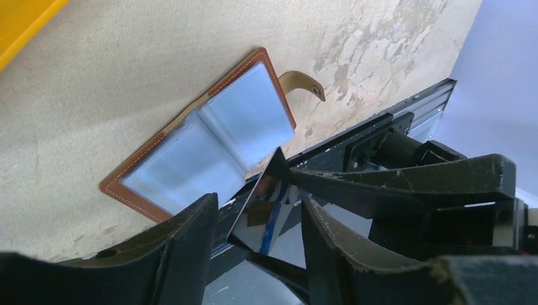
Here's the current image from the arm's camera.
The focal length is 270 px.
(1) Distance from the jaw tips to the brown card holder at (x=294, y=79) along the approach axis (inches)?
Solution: 5.7
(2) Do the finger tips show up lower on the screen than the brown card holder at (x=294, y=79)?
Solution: yes
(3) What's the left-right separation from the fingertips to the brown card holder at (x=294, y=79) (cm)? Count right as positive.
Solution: 2.8
